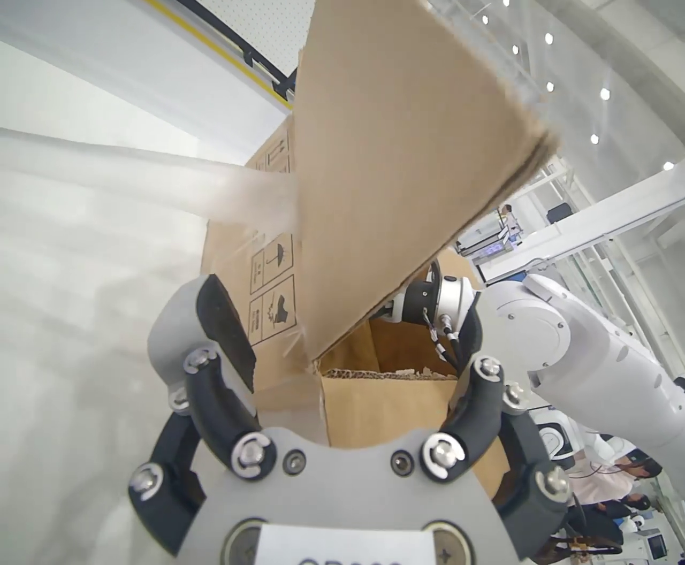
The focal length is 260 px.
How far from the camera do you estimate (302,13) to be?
5.297 feet

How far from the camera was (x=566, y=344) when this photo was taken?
0.768 ft

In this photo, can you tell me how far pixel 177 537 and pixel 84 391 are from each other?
18.3 centimetres

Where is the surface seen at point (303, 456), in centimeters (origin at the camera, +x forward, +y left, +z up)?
(6.0, 1.1, -4.2)

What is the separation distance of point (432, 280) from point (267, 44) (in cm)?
234.0

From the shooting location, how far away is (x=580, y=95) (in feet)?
14.88

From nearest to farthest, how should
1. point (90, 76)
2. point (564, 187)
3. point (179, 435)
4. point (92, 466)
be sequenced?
point (179, 435), point (92, 466), point (90, 76), point (564, 187)

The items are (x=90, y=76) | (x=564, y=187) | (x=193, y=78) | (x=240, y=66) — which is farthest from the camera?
(x=564, y=187)

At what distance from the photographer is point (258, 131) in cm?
158.8

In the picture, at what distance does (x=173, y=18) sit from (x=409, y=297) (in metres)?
2.21

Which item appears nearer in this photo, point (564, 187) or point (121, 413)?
point (121, 413)

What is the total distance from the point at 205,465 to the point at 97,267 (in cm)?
18.6

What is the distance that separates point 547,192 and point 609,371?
7053 millimetres

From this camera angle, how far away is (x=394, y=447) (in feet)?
0.20

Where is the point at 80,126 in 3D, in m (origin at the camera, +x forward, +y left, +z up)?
(0.226, 0.263, 0.153)

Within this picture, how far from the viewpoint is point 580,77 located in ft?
14.22

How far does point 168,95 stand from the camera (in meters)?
1.13

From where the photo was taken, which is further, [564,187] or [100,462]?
[564,187]

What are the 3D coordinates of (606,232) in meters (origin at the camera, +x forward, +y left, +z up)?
(4.159, -4.467, 0.872)

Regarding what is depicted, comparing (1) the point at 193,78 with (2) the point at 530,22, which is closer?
(1) the point at 193,78

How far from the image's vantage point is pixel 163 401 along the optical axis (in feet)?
0.65

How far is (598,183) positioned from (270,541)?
7.14 m

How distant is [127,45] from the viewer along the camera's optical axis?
1040 mm
